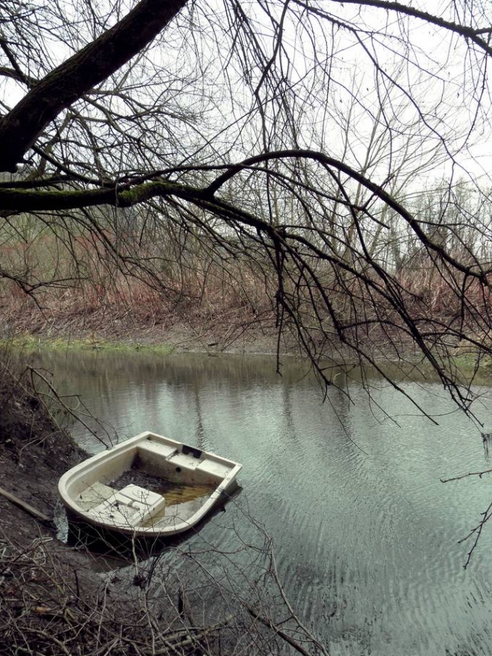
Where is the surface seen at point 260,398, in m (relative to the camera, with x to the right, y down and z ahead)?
(0.16, 0.81, 4.69)

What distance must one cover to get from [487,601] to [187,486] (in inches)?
88.9

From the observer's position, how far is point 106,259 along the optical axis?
2.14 meters

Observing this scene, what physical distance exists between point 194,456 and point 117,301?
5.41 feet

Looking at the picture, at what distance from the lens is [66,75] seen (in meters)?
1.06

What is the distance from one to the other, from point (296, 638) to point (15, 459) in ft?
9.26

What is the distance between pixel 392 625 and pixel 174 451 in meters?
2.13

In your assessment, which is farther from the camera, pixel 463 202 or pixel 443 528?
pixel 443 528

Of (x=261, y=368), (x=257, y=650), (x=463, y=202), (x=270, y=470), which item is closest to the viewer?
(x=463, y=202)

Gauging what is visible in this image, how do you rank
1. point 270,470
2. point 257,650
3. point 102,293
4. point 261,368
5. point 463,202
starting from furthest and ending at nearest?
point 261,368, point 270,470, point 102,293, point 257,650, point 463,202

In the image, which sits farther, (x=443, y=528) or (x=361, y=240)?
(x=443, y=528)

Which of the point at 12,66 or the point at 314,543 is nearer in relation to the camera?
the point at 12,66

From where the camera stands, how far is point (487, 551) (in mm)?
2868

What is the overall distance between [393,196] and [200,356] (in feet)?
12.2

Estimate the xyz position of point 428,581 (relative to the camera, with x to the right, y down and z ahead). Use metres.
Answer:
(1.19, 1.65, 2.67)

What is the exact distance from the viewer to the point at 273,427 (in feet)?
14.1

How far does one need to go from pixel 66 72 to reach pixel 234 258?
0.88 meters

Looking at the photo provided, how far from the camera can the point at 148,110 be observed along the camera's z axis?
2.02m

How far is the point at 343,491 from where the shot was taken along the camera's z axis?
3516 millimetres

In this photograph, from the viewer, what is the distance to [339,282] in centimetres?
130

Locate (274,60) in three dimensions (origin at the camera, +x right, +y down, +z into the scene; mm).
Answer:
(84, -793, 1240)

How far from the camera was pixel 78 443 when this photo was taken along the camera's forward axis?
4.37 meters

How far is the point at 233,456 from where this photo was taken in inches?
159
